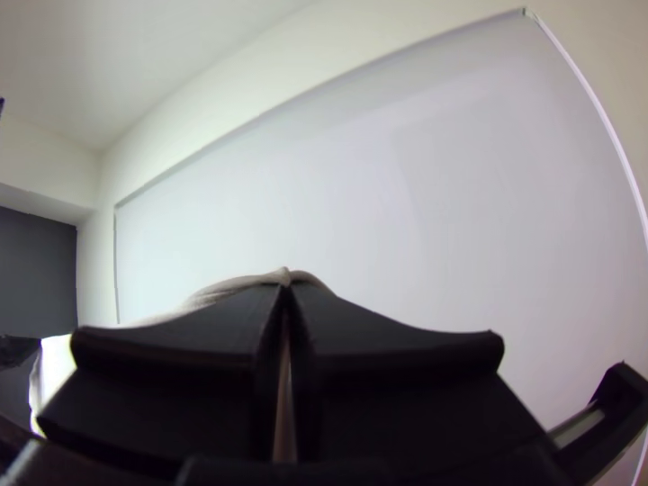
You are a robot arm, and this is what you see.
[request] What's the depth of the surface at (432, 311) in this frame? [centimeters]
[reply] 64.2 centimeters.
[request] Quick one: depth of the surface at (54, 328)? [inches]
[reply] 45.1 inches.
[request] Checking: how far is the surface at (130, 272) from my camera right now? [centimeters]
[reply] 108.4 centimeters.
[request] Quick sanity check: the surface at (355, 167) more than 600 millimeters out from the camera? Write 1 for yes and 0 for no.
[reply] 1
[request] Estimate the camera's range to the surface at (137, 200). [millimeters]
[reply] 1122 millimeters.
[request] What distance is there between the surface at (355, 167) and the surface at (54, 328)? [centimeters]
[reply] 169.4 centimeters.
